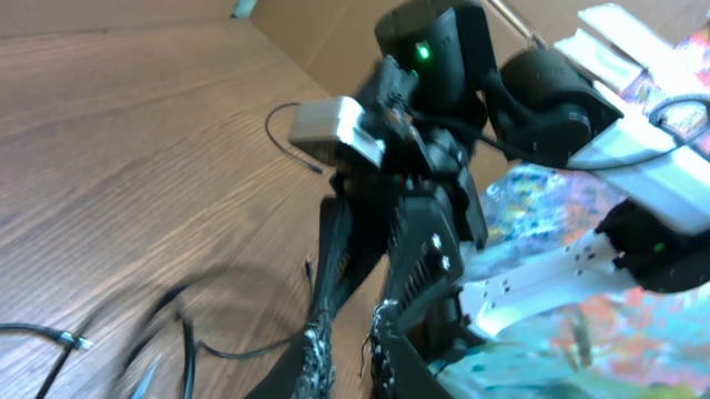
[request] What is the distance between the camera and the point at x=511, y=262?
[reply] 1092 mm
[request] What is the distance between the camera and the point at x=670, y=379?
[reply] 1113 mm
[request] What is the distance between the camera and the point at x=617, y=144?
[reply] 274 mm
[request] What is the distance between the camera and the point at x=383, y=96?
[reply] 181 mm
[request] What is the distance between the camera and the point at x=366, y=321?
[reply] 609 mm
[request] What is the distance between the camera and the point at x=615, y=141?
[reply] 271 mm
